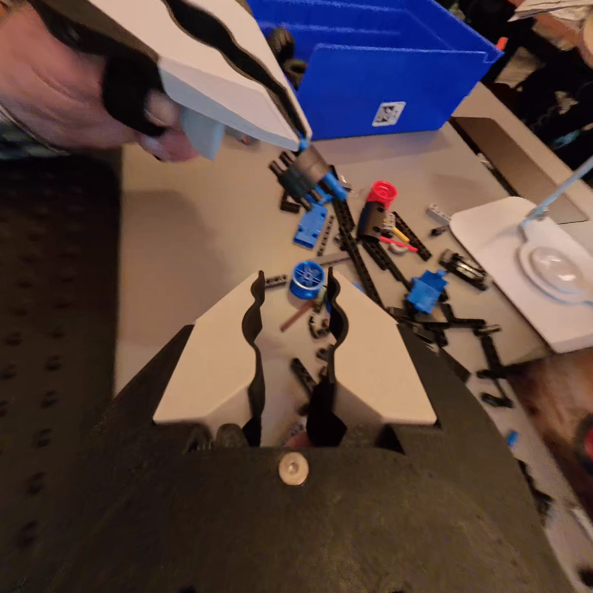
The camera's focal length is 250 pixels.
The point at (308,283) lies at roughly 0.225 metres from the camera.
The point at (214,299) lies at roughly 0.218 metres from the camera.
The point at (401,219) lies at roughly 0.292 metres from the camera.
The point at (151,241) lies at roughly 0.233 metres from the camera.
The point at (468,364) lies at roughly 0.228 metres from the camera.
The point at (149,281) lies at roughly 0.215 metres from the camera.
